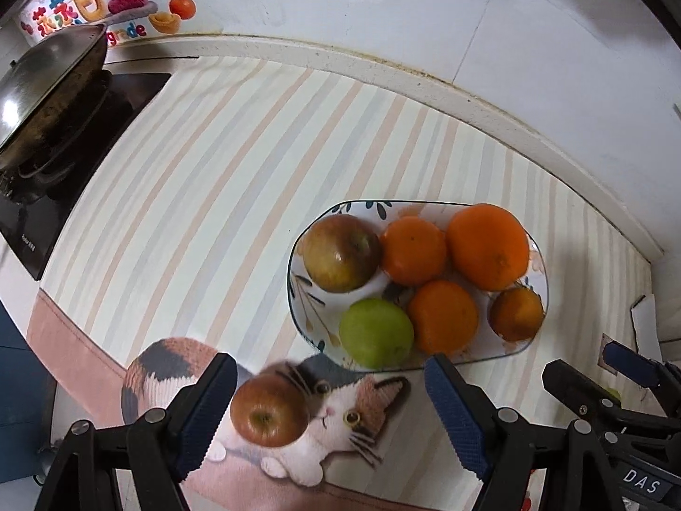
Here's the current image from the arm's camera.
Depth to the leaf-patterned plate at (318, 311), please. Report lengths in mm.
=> 254 millimeters
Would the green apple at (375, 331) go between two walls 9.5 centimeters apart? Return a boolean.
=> true
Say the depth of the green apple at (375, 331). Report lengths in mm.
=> 205 millimeters
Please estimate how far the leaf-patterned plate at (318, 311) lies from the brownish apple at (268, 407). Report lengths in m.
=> 0.096 meters
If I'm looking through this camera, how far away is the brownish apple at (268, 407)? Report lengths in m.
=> 0.192 meters
